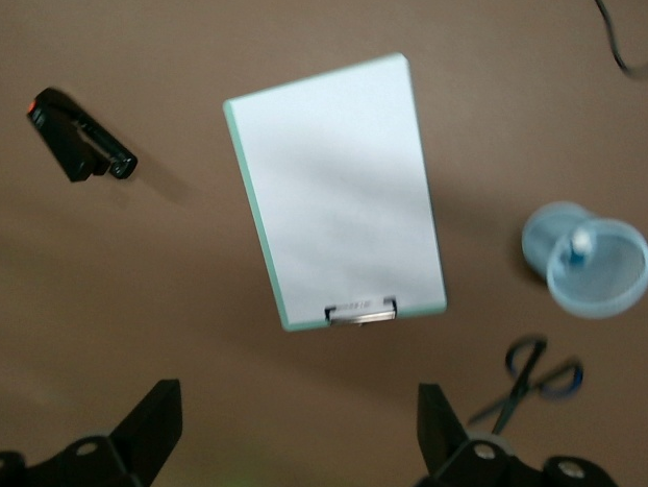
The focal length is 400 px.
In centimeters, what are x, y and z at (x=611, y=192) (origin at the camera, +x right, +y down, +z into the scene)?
(32.4, -5.8, 44.6)

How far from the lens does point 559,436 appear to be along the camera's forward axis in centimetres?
53.4

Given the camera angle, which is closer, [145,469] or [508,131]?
[145,469]

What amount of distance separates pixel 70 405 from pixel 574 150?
0.83 meters

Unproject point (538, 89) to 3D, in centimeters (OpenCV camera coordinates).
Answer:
(23.3, -16.8, 43.3)

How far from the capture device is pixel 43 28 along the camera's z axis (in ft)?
1.68

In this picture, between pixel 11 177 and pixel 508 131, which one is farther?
pixel 11 177

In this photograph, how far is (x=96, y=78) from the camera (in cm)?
51.6

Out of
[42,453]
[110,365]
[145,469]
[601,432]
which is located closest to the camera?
[145,469]

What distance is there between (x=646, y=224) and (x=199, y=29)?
22.22 inches

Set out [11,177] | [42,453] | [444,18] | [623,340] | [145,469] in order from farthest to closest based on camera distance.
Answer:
[42,453] > [11,177] > [623,340] > [444,18] > [145,469]

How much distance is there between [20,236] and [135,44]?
1.107ft

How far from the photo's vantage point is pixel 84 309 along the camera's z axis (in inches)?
24.19

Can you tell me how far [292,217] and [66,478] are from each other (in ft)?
1.41

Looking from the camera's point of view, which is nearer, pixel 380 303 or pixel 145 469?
pixel 145 469

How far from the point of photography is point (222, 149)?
51.2cm

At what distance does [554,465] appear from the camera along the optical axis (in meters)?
0.10

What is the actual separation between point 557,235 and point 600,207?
0.355 feet

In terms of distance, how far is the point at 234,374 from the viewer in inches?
23.56

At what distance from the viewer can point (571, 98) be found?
42.9 cm

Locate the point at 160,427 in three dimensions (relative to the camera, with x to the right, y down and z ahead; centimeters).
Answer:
(-5.4, 6.1, 13.2)

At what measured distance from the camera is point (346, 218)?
505mm

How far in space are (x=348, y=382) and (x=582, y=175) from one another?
1.292 ft
